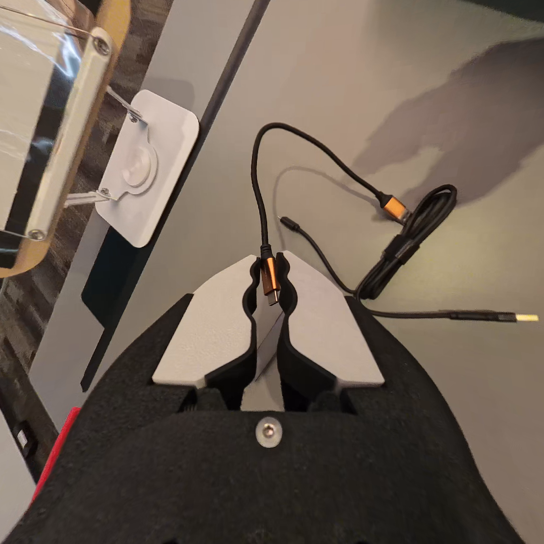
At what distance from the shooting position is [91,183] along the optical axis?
1.645 meters

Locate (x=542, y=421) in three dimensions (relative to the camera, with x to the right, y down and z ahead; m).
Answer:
(0.220, 0.121, 0.186)

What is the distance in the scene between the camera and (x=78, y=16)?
0.192 meters

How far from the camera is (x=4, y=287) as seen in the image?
2.246m

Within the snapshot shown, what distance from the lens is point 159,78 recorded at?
1.196 ft

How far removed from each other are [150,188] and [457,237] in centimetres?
40.9

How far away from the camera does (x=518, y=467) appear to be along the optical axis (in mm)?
191

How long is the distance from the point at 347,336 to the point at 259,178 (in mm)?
261

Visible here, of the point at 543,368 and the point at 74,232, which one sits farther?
the point at 74,232

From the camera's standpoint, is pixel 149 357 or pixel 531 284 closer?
pixel 149 357

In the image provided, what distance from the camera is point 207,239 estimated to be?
32.4 cm

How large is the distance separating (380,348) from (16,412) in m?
3.431

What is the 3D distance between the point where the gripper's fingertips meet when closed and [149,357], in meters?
0.090

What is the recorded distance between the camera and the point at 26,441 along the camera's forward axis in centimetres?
193.0

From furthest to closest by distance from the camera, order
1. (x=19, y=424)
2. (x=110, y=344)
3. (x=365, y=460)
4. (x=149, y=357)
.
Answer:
(x=19, y=424)
(x=110, y=344)
(x=149, y=357)
(x=365, y=460)

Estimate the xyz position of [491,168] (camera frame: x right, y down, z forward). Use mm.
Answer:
(193, -91, 200)

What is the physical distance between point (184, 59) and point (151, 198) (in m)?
0.213

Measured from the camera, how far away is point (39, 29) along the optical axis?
18.5 centimetres

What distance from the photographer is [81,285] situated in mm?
445

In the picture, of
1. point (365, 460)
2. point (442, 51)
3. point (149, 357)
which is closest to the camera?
point (365, 460)

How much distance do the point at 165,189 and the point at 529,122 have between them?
0.411 metres

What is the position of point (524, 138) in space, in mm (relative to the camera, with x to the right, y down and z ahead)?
(213, -113, 192)

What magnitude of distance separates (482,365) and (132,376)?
0.884 feet

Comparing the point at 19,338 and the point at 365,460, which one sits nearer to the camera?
the point at 365,460

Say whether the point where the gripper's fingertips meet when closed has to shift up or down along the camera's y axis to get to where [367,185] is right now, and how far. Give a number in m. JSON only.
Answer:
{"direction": "up", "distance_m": 0.080}

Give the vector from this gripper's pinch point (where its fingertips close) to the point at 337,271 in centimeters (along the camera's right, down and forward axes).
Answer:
(7.3, 0.7, 10.9)

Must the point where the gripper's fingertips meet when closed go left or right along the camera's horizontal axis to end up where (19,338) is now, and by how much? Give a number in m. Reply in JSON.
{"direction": "left", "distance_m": 2.327}
